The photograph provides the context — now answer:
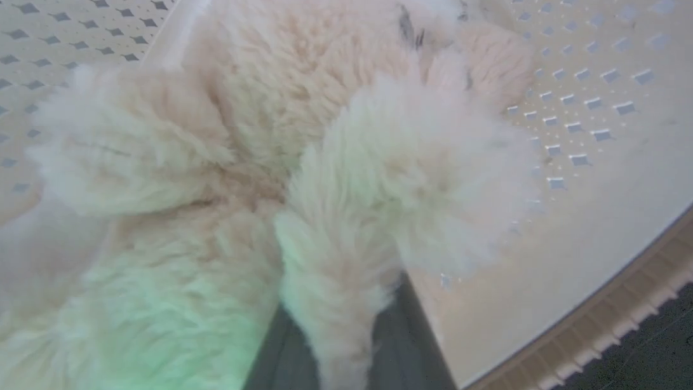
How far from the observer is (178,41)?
212mm

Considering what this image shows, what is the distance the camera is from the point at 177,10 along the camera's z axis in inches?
7.93

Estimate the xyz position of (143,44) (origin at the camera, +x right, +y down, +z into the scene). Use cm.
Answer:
(-13.5, -10.0, 20.2)

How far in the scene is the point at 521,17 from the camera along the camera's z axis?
0.178 metres

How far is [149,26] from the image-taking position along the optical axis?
0.195m

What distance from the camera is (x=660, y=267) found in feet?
0.259

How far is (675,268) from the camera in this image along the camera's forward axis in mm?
76

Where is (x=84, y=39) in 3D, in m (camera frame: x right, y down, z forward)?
(-0.144, -0.086, 0.166)

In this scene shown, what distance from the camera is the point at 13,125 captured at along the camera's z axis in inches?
5.91

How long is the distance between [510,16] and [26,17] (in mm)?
256

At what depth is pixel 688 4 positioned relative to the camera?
0.097m

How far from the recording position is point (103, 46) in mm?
179

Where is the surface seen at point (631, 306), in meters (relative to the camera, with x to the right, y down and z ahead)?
(0.074, 0.029, 0.077)
